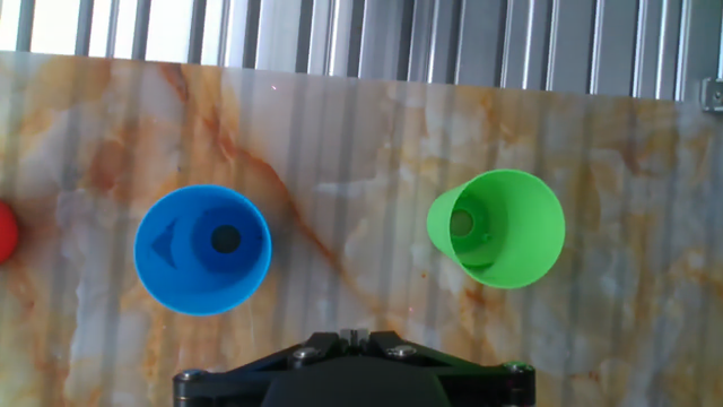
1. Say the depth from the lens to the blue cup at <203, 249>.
From where the picture was taken, the blue cup at <203, 249> is about 0.380 metres away.
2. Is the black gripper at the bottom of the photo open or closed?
The gripper is open.
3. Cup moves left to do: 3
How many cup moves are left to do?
There are 3 cup moves left to do.
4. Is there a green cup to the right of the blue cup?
Yes, a green cup is to the right of the blue one.
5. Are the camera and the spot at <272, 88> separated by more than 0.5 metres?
No
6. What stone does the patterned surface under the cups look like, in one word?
Marble
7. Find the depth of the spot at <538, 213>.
Along the camera's viewing axis, the spot at <538, 213> is 0.343 metres out.
